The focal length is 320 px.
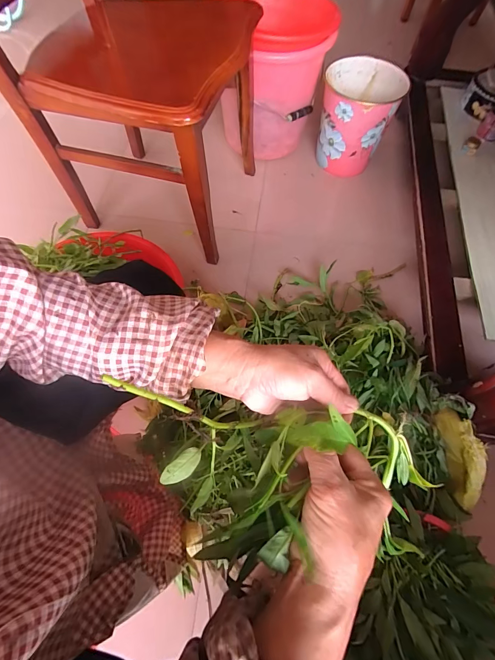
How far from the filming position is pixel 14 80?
59.7 centimetres

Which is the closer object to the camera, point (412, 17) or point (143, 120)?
point (143, 120)

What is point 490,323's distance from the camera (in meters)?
0.710

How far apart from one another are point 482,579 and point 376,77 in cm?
120.4

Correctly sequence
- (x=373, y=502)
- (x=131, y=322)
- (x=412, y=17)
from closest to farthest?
(x=373, y=502), (x=131, y=322), (x=412, y=17)

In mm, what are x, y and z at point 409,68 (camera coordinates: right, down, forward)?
(555, -900, 1109)

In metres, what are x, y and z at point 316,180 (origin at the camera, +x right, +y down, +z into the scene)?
(0.223, -0.490, 1.056)

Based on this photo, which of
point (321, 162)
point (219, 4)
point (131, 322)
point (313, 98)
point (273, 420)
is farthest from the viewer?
point (321, 162)

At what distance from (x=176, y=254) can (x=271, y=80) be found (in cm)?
54.2

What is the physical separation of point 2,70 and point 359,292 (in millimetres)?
887

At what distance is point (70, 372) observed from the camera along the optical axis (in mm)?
279

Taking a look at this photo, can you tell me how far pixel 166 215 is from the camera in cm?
94.5

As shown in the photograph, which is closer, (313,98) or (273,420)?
(273,420)

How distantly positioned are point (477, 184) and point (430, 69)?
49.1cm

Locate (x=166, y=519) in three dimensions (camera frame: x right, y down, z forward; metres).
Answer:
(-0.114, 0.266, 0.458)

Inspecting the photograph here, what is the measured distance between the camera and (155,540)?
43.2 centimetres

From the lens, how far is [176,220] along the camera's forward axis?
3.113 ft

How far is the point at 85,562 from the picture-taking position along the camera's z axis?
249 mm

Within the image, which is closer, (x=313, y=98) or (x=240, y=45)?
(x=240, y=45)

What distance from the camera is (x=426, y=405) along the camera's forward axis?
60.5 cm

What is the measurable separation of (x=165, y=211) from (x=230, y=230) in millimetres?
197

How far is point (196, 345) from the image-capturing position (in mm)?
254

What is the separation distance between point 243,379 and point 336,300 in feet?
2.167
